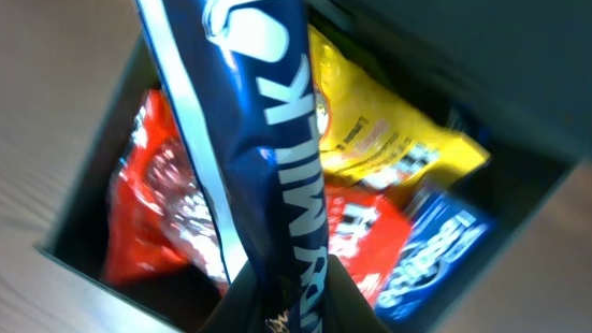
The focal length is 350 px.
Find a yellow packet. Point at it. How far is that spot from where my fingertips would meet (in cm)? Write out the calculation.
Where the fingertips would meet: pixel (286, 283), depth ≈ 9.5 cm
Yellow packet: pixel (384, 145), depth ≈ 16.3 cm
Forward = object depth - fingertip depth = 16.3 - 9.5 = 6.8 cm
Right of the fingertips ≈ 4.6 cm
Down from the fingertips ≈ -3.9 cm
Straight-line distance = √(forward² + right² + down²) = √(6.8² + 4.6² + (-3.9)²) = 9.1 cm
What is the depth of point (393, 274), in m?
0.180
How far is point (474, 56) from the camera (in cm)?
14.8
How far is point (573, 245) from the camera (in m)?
0.240
